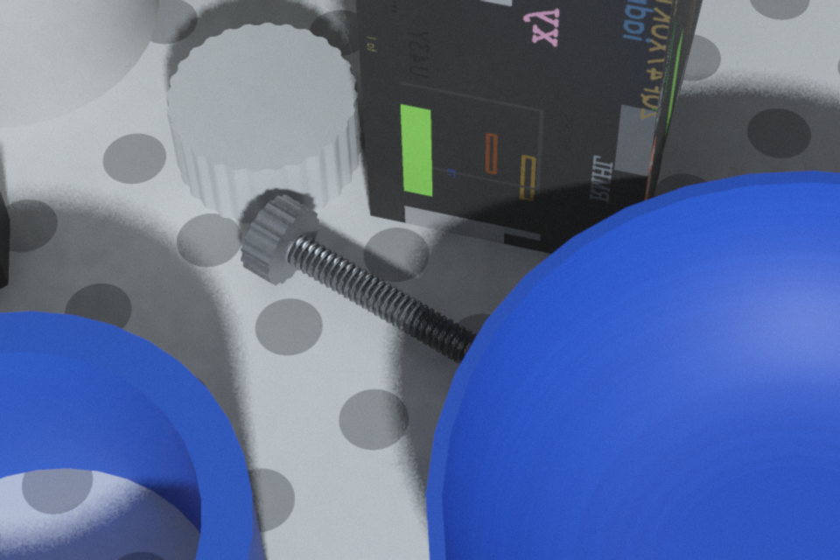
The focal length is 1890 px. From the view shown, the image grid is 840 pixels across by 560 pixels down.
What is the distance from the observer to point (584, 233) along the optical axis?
0.384 meters

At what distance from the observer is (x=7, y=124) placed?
46.0cm

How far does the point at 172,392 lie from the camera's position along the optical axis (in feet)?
1.190

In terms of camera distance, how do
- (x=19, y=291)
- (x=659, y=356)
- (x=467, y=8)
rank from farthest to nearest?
1. (x=19, y=291)
2. (x=659, y=356)
3. (x=467, y=8)

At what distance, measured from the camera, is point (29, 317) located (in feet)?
1.223

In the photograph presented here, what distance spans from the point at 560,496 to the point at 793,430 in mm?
55

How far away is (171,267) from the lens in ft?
1.433

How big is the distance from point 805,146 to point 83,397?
0.184 m

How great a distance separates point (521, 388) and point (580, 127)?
5.6 cm

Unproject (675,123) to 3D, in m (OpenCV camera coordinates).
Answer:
(0.062, -0.038, 0.458)

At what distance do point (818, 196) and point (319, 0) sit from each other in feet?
0.492

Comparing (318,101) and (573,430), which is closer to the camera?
(573,430)

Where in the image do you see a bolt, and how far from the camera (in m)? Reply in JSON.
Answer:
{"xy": [297, 249], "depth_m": 0.424}

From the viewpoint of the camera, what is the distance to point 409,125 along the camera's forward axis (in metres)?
0.410

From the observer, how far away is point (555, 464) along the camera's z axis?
0.390 metres

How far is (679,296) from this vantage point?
402 millimetres

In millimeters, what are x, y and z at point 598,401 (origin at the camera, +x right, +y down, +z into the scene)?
(37, 25, 397)
